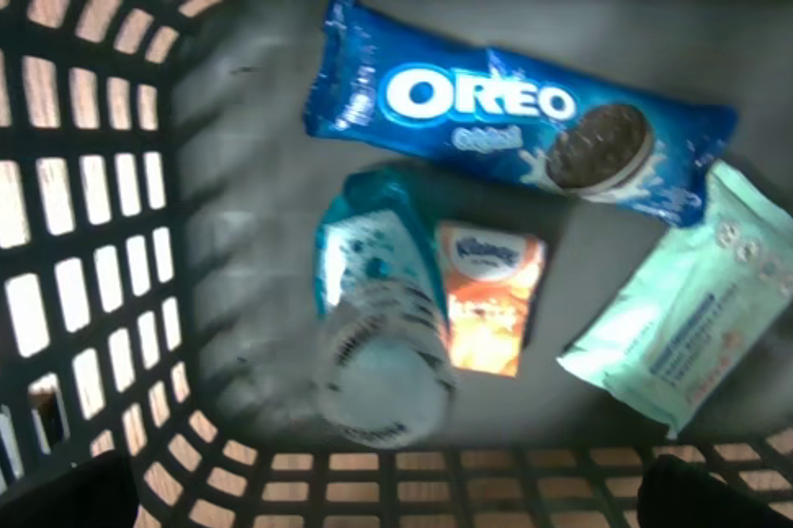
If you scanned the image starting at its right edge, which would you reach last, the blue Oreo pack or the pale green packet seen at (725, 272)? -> the blue Oreo pack
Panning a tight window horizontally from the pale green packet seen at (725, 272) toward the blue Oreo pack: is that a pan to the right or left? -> left
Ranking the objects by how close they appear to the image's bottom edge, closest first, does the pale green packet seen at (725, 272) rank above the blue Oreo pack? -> yes
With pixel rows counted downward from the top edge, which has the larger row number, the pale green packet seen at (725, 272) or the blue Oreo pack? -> the pale green packet
